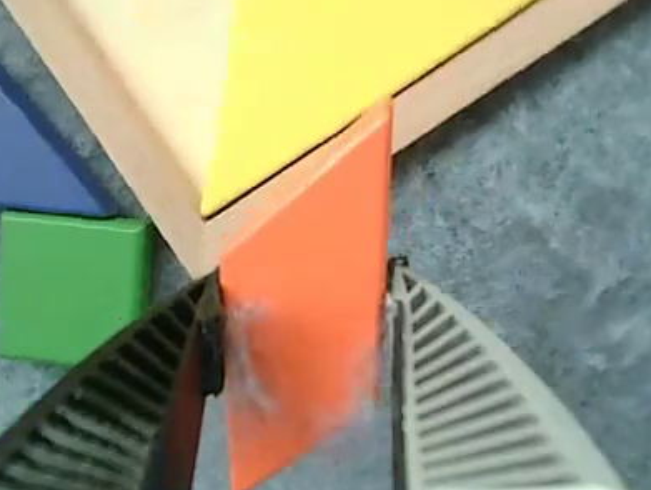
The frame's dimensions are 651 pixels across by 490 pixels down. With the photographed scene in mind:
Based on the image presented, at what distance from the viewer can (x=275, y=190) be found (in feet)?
0.524

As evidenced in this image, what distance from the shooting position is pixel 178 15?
0.531ft

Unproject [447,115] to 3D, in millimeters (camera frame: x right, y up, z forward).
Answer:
(25, 26, 154)

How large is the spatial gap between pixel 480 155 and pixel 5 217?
0.356 feet

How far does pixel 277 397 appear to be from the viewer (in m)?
0.131

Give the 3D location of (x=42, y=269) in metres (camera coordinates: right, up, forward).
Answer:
(-0.066, -0.006, 0.172)

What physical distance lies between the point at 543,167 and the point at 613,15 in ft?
0.109

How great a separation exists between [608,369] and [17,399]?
140 millimetres

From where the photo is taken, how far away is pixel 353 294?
0.396 feet

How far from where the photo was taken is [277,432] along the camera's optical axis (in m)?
0.133

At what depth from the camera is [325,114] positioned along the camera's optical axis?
6.09 inches

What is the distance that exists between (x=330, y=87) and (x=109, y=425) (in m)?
0.086

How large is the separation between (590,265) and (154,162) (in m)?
0.096

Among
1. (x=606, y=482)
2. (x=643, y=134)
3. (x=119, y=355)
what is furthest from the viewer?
(x=643, y=134)

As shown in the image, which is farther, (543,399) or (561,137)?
(561,137)

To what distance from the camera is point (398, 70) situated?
151 mm

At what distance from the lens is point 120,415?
0.310 feet

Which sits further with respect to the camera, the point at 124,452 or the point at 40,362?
the point at 40,362

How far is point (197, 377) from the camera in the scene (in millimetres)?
113

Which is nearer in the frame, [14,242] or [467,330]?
[467,330]

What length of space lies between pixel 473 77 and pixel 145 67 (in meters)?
0.072

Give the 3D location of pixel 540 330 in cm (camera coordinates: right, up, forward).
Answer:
(4.7, -1.8, 17.0)

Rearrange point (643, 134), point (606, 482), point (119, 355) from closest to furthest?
point (606, 482) → point (119, 355) → point (643, 134)
